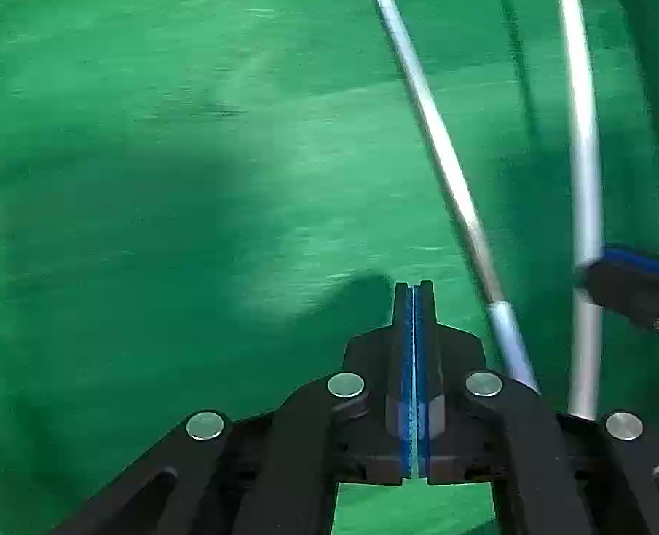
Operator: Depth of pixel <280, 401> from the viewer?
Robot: 5.6 inches.
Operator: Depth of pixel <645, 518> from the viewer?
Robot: 1.8 inches.
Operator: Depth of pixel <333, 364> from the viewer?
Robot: 5.7 inches.
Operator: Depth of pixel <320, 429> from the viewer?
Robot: 2.9 inches.
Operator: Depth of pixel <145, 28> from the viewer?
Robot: 4.6 inches.
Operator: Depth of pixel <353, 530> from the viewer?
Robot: 6.2 inches.
